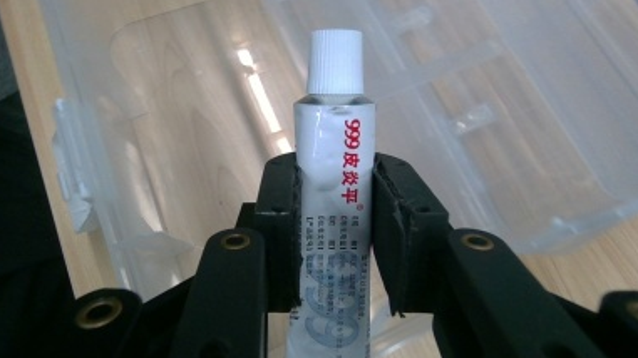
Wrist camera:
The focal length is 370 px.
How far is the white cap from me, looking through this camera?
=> about 93 mm
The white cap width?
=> about 13 mm
